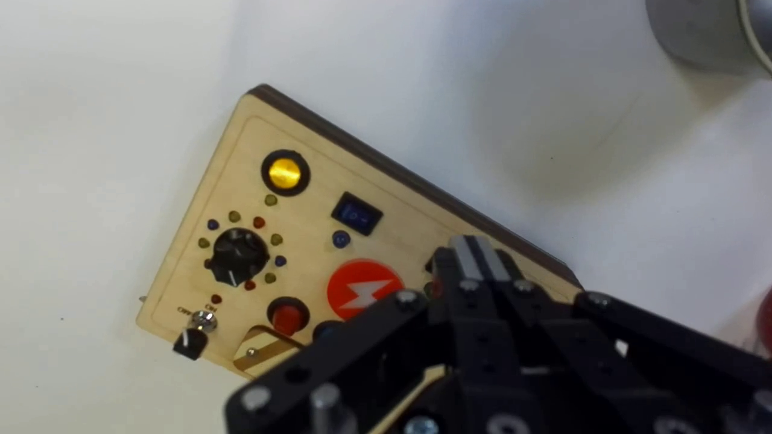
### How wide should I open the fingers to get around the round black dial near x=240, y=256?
roughly 2.8 cm

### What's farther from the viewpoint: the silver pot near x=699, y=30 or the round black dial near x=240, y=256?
the round black dial

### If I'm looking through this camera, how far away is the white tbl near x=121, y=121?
roughly 22.5 cm

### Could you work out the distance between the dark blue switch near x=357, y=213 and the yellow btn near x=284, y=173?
roughly 3.7 cm

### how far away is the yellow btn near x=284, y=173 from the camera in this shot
roughly 20.0 cm

